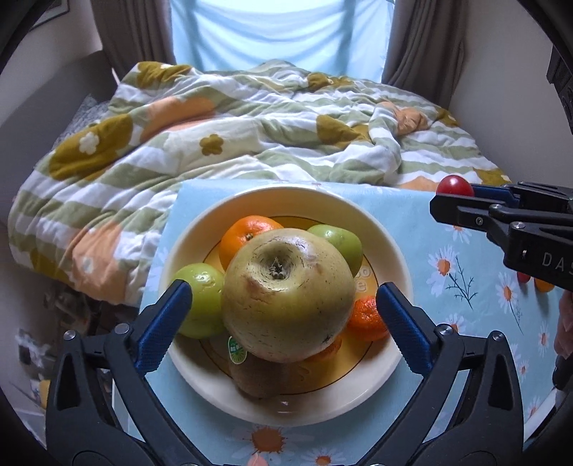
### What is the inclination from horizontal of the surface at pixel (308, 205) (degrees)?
Approx. 59 degrees.

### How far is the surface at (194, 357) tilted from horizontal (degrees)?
Approx. 63 degrees.

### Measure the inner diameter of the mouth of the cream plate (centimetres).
Approx. 18.5 cm.

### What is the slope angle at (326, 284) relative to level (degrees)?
Approx. 23 degrees.

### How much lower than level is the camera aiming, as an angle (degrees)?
Approx. 58 degrees.

